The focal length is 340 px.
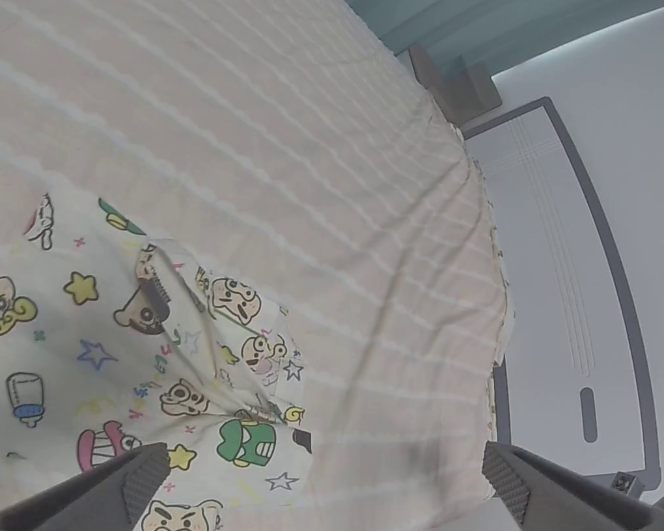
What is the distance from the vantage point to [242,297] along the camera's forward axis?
324 mm

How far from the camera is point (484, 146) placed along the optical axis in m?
1.38

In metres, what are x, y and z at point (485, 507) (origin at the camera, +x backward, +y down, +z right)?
(-0.903, 0.800, 0.518)

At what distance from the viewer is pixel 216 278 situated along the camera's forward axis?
1.080 feet

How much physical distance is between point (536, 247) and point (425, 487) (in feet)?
2.94

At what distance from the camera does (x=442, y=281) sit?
0.75 m

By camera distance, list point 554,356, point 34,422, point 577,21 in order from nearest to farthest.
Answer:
point 34,422 < point 554,356 < point 577,21

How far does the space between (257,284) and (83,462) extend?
0.841 feet

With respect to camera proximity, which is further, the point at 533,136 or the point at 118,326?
the point at 533,136

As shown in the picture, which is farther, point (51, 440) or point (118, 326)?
point (118, 326)

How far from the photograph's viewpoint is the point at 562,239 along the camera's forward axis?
101.7cm

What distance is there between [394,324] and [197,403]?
40.2 centimetres

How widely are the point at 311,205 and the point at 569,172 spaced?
1.11 m

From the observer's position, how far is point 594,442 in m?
0.72

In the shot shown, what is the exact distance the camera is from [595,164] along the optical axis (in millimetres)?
1020

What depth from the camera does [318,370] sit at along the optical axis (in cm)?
42.2

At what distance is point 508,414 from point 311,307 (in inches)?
33.51

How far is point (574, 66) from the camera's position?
1.21m

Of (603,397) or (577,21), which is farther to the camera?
(577,21)

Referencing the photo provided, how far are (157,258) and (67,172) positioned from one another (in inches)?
5.49

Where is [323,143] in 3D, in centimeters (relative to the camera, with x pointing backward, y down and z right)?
(-58.4, -21.7, -1.4)

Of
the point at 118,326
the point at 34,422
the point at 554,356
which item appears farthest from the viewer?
the point at 554,356

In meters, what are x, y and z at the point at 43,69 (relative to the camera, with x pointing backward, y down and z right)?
(-0.245, -0.202, -0.287)
